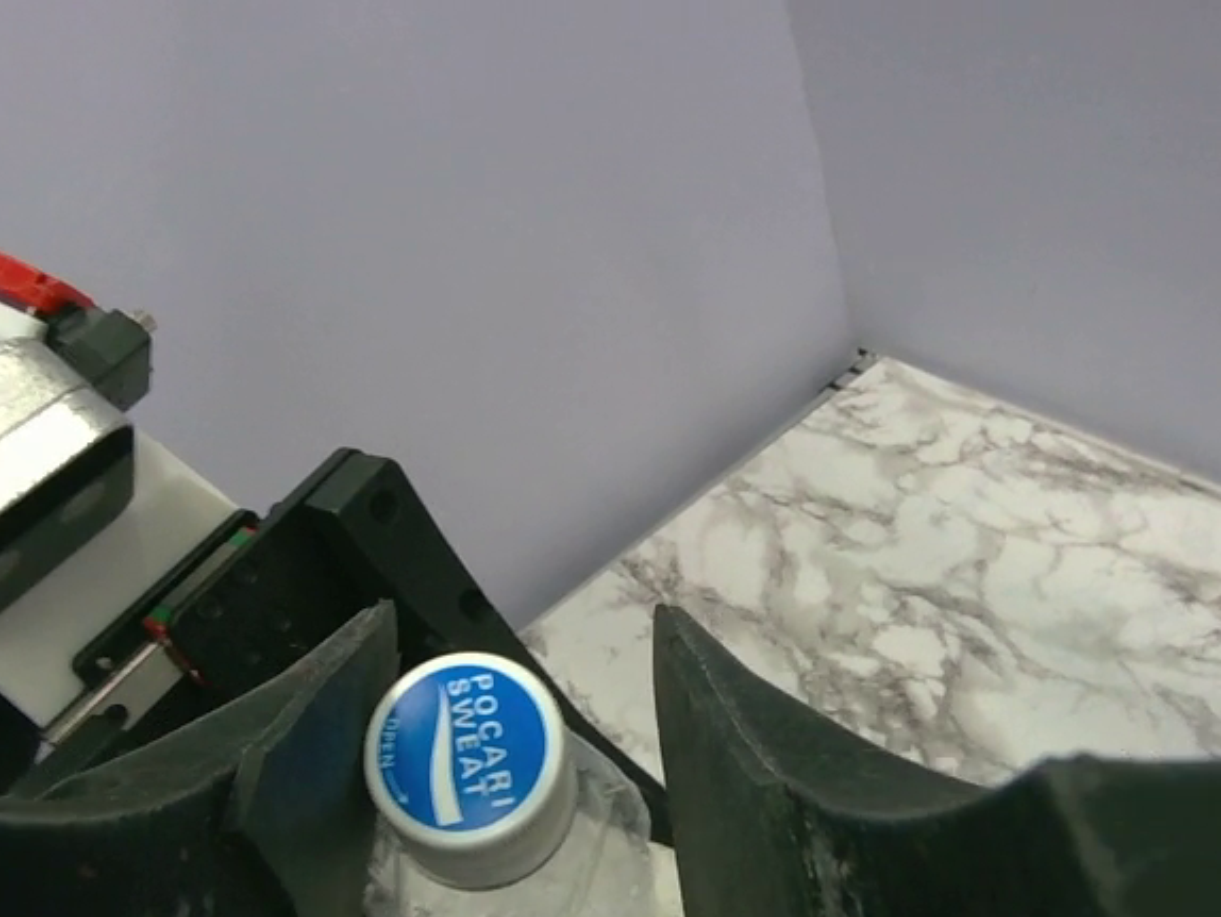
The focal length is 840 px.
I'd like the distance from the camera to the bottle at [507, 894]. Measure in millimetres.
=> Approximately 134 mm.
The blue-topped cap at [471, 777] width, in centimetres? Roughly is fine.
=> Approximately 3 cm.
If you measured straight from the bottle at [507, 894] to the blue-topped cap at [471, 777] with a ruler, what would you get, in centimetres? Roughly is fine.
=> Approximately 3 cm.
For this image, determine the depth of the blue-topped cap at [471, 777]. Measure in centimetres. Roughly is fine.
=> Approximately 11 cm.
